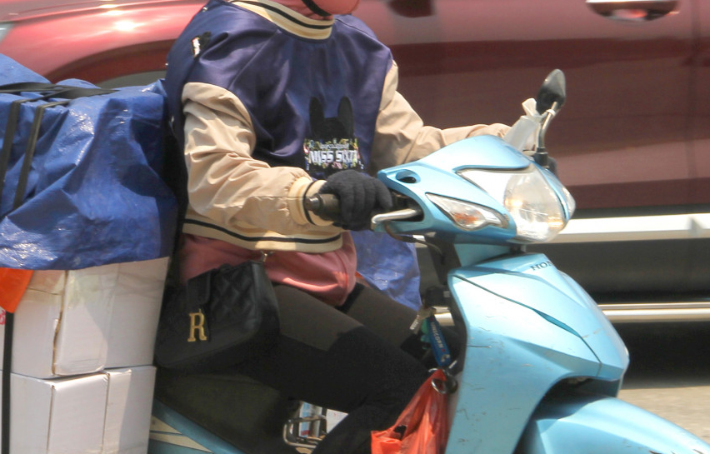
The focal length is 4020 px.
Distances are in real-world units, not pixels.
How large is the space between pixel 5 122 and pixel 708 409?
6.31 metres

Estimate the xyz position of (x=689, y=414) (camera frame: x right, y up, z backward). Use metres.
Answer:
(1.07, -0.60, -12.86)

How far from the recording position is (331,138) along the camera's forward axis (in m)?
7.05

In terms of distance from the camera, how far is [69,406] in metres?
6.84

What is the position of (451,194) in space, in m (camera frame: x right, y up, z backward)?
(0.16, 0.05, -6.57)

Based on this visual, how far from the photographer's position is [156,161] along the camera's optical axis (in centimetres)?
706

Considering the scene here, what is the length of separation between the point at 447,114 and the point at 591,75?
533mm

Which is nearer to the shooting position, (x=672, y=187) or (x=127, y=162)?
(x=127, y=162)

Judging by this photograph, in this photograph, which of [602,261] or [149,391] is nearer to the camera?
[149,391]

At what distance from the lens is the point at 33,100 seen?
7147 mm

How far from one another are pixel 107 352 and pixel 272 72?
563 mm

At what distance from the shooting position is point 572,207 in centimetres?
671

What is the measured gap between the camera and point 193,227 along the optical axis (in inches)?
277

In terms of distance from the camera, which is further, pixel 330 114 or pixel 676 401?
pixel 676 401

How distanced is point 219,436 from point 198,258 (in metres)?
0.36

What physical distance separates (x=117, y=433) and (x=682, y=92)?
6422 millimetres

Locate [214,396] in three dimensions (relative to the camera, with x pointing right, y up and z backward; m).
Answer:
(-0.25, -0.30, -7.21)

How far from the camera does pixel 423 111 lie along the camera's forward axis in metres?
12.9

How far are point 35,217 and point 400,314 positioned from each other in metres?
0.85

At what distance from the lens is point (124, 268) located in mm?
6908

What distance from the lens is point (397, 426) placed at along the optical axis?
680 cm
